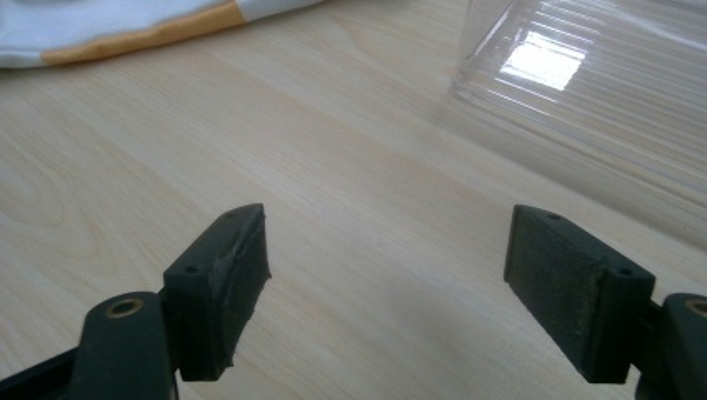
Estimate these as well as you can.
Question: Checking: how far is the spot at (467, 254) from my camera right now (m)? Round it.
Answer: ~0.16 m

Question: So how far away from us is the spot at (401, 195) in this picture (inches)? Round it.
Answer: ~7 in

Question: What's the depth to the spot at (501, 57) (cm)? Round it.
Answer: ~21 cm

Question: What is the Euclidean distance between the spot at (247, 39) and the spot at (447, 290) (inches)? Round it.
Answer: ~8 in

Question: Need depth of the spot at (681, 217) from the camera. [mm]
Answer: ~156 mm

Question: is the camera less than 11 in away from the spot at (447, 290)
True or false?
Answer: True

